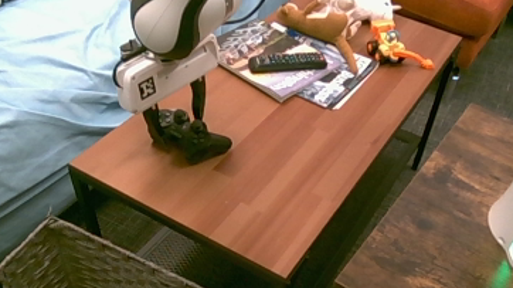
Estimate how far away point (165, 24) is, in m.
0.709
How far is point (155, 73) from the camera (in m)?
0.890
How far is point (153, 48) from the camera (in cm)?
74.1
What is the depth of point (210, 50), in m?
0.960
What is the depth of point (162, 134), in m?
0.969
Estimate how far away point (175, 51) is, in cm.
73.4
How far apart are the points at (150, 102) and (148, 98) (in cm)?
1.1
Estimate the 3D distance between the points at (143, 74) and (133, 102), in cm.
4.7
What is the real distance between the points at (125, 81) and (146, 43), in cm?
13.6
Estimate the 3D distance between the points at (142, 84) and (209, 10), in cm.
19.8
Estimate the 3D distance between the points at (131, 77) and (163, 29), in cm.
16.6
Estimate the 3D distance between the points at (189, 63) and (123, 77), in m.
0.124
